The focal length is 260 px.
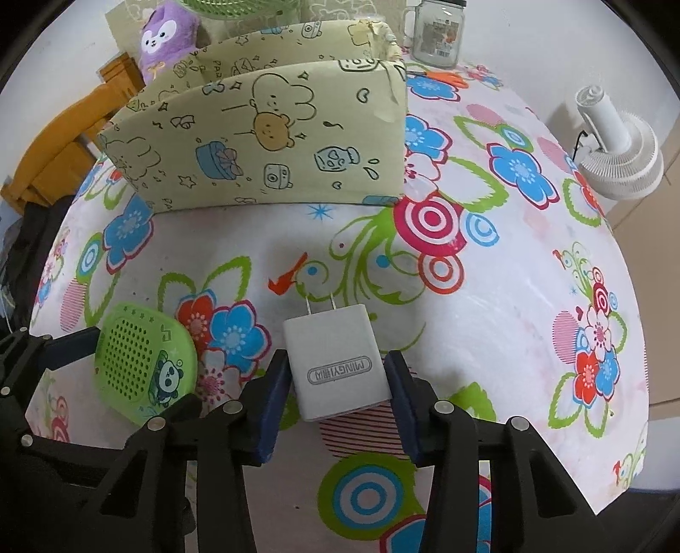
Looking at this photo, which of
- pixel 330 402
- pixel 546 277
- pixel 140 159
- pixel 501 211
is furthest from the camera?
pixel 501 211

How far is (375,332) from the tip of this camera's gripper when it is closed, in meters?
0.026

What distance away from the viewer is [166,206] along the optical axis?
174 millimetres

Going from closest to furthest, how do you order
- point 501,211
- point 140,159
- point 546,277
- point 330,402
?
point 330,402, point 140,159, point 546,277, point 501,211

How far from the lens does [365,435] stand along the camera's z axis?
12.0cm

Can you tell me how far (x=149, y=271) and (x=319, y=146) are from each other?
0.155 m

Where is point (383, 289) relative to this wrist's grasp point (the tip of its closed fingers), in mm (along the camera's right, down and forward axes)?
(25, -37, 20)

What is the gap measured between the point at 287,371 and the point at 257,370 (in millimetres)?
41

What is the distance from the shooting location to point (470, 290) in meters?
0.146

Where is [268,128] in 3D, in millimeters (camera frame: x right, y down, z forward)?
(-35, -82, 110)

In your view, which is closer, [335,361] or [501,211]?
[335,361]

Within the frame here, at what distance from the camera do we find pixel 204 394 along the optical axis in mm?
130

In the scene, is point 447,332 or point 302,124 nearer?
point 302,124

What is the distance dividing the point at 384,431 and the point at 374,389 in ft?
0.128

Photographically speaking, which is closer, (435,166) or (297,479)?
(297,479)

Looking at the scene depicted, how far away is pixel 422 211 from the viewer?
169mm

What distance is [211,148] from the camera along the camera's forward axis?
12.0cm

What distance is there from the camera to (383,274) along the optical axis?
15.2 cm

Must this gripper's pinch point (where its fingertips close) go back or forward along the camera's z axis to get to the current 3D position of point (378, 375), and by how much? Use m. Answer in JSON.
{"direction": "back", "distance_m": 0.027}

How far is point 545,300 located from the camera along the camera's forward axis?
0.139 meters

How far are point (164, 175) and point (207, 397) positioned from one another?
5.83 inches

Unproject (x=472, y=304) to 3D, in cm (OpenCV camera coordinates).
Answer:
(8.0, 0.8, 14.2)

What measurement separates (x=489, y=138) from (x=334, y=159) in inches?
7.74

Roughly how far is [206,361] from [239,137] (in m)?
0.128

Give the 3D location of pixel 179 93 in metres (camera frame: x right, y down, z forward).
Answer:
(-0.081, -0.100, 0.086)

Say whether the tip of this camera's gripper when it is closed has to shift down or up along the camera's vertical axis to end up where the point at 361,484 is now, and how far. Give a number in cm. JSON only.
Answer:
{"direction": "down", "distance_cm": 6.4}

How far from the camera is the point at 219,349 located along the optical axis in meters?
0.141
